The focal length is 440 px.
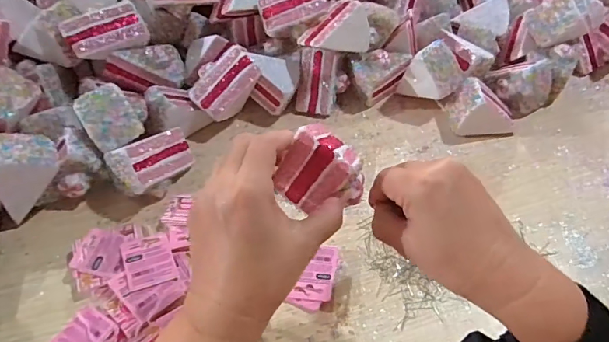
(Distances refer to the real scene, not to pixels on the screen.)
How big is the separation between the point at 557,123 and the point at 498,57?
5.38 inches

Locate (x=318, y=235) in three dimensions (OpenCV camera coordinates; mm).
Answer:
(10, 43, 291)

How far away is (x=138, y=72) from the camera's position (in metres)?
0.57

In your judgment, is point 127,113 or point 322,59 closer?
point 127,113

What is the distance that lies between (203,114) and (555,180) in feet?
1.46

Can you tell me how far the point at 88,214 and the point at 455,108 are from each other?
1.501ft

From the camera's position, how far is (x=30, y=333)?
1.453 ft

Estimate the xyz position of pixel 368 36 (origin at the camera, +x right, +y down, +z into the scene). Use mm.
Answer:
(85, -176, 556)

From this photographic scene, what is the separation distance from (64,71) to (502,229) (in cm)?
55.1

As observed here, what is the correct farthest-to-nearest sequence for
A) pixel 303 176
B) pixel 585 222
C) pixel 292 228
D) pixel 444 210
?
pixel 585 222 → pixel 303 176 → pixel 292 228 → pixel 444 210

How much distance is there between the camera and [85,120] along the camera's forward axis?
19.51 inches

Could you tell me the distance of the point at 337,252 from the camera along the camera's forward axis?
18.22 inches

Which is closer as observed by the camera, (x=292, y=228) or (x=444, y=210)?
(x=444, y=210)

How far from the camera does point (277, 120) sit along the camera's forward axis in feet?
1.94

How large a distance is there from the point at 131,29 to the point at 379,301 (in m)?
0.43

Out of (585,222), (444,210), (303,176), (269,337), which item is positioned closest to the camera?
(444,210)

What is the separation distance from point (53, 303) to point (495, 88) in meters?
0.58

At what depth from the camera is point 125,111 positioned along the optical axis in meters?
0.50

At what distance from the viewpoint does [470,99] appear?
0.53 metres

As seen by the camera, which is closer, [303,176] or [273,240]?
[273,240]

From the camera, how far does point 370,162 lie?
54.2 centimetres

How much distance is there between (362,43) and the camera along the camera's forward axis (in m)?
0.56

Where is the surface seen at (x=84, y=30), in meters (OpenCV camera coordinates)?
(-0.249, -0.162, 0.519)
